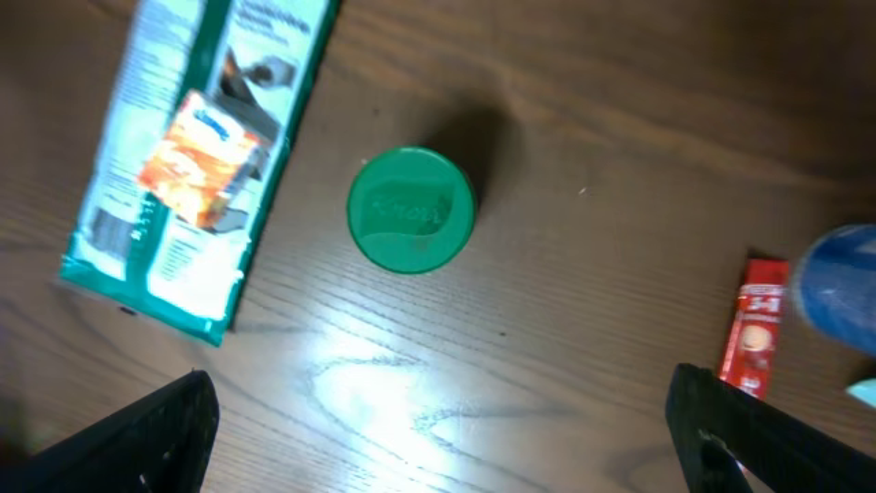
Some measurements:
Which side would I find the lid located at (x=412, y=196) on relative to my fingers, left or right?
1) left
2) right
1) left
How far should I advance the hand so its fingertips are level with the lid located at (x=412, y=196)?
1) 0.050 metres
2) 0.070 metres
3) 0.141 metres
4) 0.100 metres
3) 0.141 metres
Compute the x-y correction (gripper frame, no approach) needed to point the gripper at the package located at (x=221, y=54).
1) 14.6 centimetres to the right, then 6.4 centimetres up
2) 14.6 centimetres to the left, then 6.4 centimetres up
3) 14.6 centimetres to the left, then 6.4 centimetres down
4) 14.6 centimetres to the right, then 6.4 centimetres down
2) 14.6 centimetres to the left, then 6.4 centimetres up
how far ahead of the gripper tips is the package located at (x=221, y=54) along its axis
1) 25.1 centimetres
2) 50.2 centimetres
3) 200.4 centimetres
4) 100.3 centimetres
1) 25.1 centimetres
